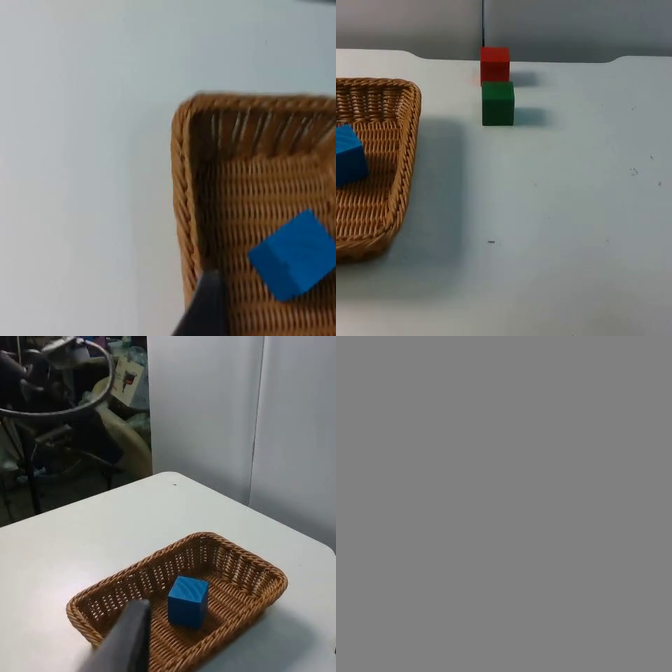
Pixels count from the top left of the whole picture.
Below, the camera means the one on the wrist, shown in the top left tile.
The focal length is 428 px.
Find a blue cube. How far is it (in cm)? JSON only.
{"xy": [295, 253], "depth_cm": 34.5}
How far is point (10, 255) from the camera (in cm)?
35.9
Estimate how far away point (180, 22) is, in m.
0.482
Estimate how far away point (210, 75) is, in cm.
46.7
